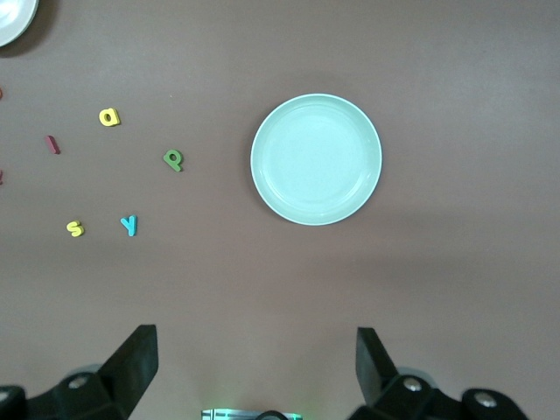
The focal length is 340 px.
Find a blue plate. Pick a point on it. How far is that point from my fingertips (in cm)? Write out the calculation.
Where the fingertips would meet: pixel (259, 334), depth ~ 16.4 cm
Blue plate: pixel (316, 152), depth ~ 52.8 cm
Ahead = object depth - fingertip depth = 52.8 - 16.4 = 36.4 cm
Right of the fingertips ~ 6.4 cm
Down from the fingertips ~ -15.1 cm
Straight-line distance = sqrt(ahead**2 + right**2 + down**2) = sqrt(36.4**2 + 6.4**2 + (-15.1)**2) = 39.9 cm
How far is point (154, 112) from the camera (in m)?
0.52
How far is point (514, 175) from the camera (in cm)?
54.3
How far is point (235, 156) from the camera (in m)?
0.53
